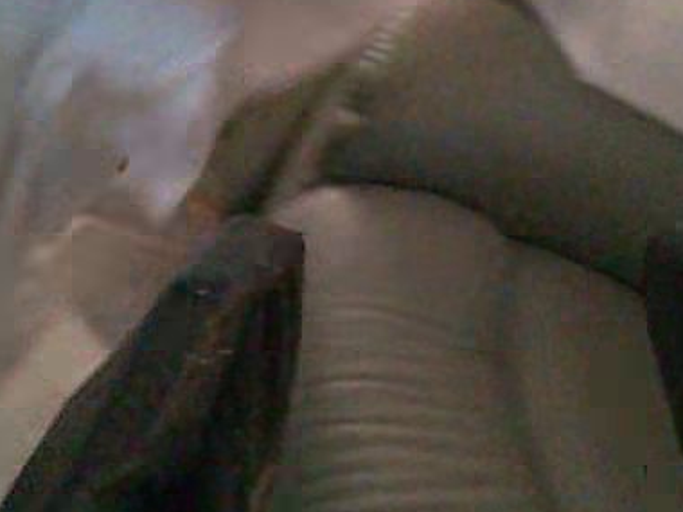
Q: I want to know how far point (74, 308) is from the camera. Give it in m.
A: 0.895
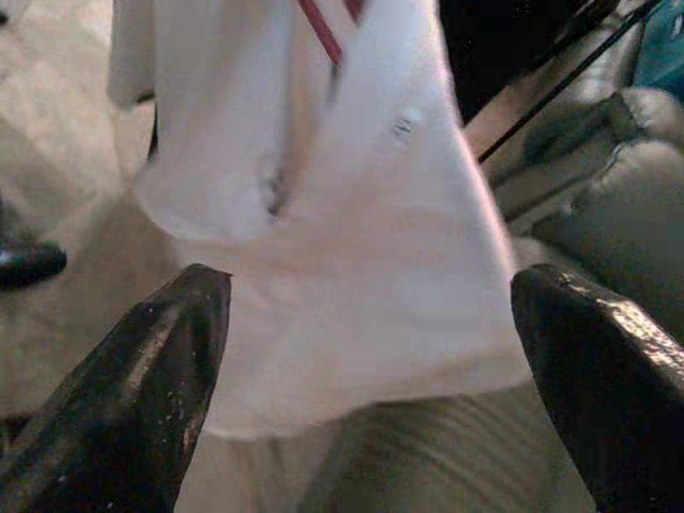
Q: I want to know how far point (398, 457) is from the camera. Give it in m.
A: 0.465
